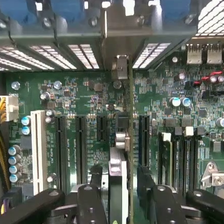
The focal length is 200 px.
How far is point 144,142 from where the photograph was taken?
196 mm

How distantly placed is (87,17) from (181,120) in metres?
0.142

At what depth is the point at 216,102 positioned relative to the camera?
19.7 cm

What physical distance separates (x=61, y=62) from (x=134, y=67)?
6.6cm

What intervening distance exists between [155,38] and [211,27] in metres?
0.072

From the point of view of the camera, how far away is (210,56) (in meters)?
0.180

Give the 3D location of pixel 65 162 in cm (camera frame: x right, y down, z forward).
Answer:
(-4.7, 5.1, 20.0)

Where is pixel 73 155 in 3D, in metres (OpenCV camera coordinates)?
(-0.039, 0.044, 0.200)

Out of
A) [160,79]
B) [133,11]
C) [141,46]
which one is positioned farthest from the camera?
[160,79]

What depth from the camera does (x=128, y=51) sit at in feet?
0.391

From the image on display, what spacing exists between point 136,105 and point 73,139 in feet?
0.232

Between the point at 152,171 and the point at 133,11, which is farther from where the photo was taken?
the point at 152,171

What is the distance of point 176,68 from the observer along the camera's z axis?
0.636ft

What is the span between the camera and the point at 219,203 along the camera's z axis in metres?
0.091

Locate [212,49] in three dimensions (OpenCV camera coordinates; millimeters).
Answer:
(89, -55, 179)

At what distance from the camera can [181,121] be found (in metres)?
0.194

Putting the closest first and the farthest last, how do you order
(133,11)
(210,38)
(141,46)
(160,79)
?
(133,11) → (141,46) → (210,38) → (160,79)

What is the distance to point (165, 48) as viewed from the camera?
11.3cm

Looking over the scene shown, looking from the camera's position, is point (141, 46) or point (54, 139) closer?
point (141, 46)

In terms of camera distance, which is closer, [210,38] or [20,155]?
[210,38]

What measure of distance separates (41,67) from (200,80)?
0.137 metres

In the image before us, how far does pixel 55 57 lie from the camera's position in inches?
5.26

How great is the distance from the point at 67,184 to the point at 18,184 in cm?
5.1
